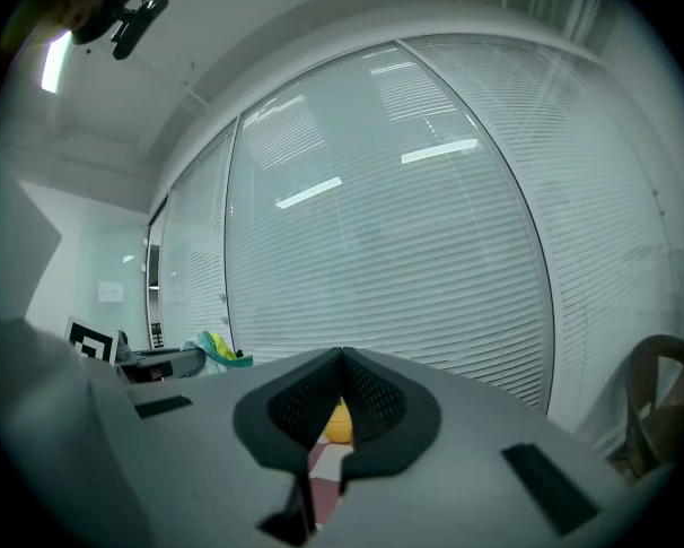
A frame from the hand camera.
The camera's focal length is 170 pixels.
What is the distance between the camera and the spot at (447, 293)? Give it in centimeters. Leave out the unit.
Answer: 38.0
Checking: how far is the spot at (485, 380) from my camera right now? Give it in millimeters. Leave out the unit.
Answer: 325
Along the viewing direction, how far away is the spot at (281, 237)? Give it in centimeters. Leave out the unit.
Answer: 56.9
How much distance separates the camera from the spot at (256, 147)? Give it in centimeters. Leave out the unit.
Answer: 67.3
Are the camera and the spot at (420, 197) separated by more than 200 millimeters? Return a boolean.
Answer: True
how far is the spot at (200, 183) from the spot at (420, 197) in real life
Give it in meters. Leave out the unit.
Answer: 1.343
